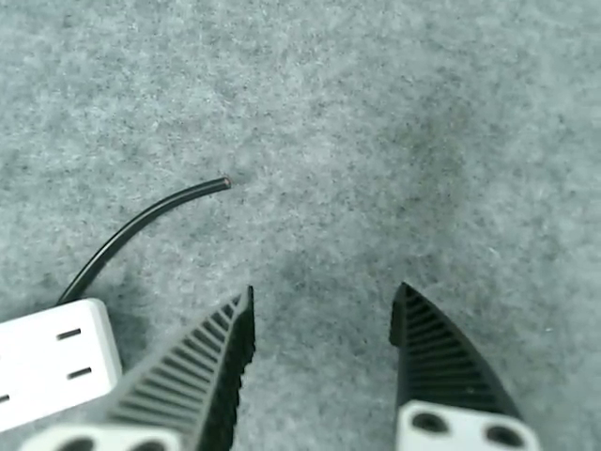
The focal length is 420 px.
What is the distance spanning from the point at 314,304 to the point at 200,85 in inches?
3.36

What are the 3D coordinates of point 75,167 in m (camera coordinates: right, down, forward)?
(-0.075, -0.020, 0.143)

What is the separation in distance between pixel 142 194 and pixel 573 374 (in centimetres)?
15.6

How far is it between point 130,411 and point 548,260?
137 mm

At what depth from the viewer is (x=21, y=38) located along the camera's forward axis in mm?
148

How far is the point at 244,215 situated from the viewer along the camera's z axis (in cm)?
14.3

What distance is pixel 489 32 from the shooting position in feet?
0.505

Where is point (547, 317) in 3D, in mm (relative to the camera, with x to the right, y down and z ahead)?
(84, 30, 143)

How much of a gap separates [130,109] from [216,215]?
0.048 m

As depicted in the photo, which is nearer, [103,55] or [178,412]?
[178,412]

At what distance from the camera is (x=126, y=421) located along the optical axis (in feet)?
0.249

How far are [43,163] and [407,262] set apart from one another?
12.7 cm

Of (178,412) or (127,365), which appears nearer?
(178,412)

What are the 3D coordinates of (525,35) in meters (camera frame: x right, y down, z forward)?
(0.082, -0.070, 0.155)

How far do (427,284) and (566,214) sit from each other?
56 mm

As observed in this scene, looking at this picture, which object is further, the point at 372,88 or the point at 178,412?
the point at 372,88

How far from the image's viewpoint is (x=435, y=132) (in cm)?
15.0

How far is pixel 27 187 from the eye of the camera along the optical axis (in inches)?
5.55

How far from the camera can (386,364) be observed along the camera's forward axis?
139 millimetres

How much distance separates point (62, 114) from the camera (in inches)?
5.72

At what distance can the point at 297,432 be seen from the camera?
13.5 cm
